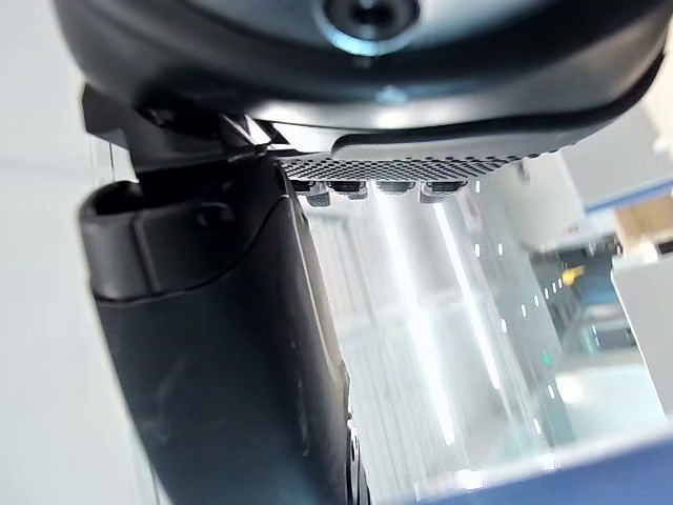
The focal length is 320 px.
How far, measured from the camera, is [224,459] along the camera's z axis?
6.0 cm

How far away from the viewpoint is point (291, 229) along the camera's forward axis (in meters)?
0.064

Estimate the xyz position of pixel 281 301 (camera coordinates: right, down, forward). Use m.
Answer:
(-0.012, 0.008, 0.060)

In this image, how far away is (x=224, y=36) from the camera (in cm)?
4.3

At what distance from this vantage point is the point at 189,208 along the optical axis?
4.8 cm

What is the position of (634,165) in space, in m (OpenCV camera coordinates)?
(0.950, -0.299, 1.027)

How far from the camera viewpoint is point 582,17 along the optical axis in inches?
1.59

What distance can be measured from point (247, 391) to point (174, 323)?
0.70 inches

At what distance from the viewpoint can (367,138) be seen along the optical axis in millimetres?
62

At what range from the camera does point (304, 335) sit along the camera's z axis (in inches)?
2.58

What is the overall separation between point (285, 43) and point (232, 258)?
0.033m

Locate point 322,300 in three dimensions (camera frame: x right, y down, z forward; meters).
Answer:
(-0.005, 0.011, 0.077)

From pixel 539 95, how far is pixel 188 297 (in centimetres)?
6.3

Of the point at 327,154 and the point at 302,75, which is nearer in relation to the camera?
the point at 302,75

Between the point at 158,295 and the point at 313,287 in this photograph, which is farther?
the point at 313,287

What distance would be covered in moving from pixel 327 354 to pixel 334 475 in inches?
1.12

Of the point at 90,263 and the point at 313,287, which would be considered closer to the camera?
the point at 90,263

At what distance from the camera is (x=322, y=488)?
0.070m

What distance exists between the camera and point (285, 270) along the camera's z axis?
61 mm

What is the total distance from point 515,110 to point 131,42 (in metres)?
0.057

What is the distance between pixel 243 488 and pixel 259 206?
5.5 centimetres
